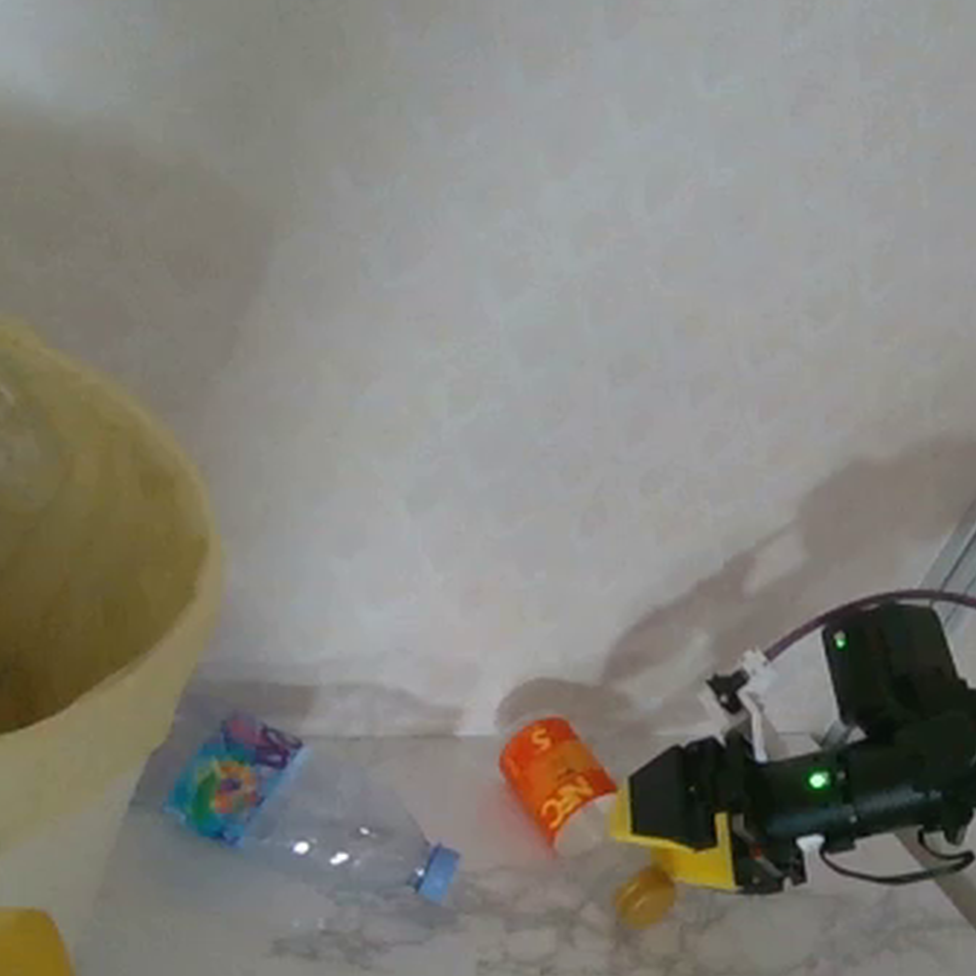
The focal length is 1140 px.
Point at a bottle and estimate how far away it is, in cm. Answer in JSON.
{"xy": [228, 774], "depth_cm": 62.1}
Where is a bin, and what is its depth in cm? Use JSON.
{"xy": [68, 620], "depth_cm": 39.3}
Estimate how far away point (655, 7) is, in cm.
54.6
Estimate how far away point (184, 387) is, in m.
0.557
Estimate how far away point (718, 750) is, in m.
0.677
